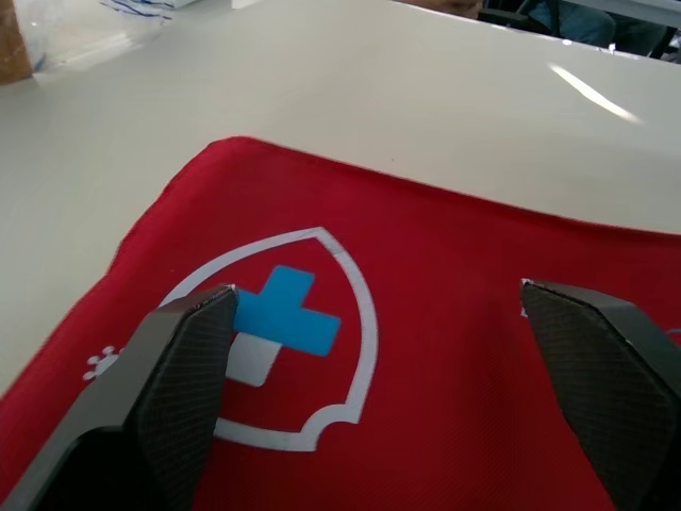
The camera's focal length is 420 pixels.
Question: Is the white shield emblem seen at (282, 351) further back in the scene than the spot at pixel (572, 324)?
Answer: Yes.

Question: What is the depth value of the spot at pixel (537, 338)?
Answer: 94 millimeters.

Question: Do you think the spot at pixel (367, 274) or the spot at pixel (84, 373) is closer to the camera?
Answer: The spot at pixel (84, 373).

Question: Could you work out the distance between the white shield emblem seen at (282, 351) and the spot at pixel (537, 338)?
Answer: 60 millimeters.

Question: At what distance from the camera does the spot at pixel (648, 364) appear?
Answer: 61 millimeters.

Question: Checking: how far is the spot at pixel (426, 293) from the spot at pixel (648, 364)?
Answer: 60 millimeters.

